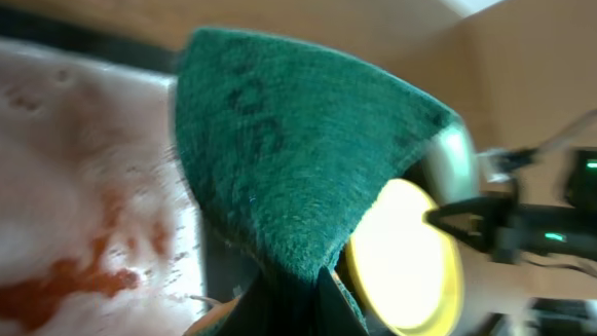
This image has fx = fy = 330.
Q: Depth-wise, how much farther is the surface at column 171, row 99 than the sponge near column 299, row 174? Answer in centimetres.
A: Approx. 17.4 cm.
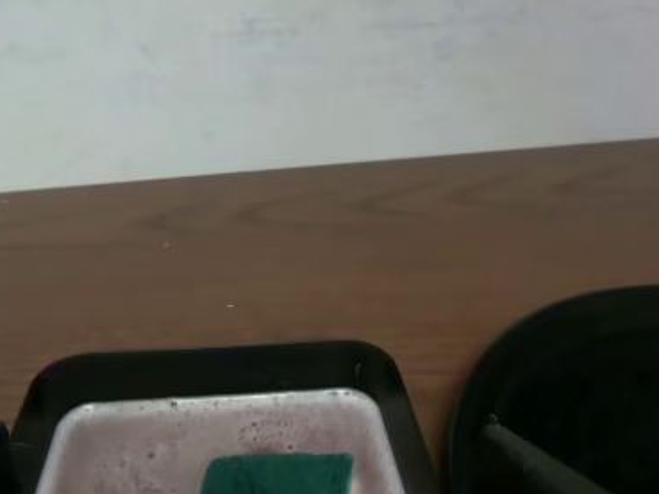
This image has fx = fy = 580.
Q: Depth-wise, how much farther is the surface at column 550, row 148 than the surface at column 300, row 334? Answer in centimetres.
A: Approx. 29.2 cm.
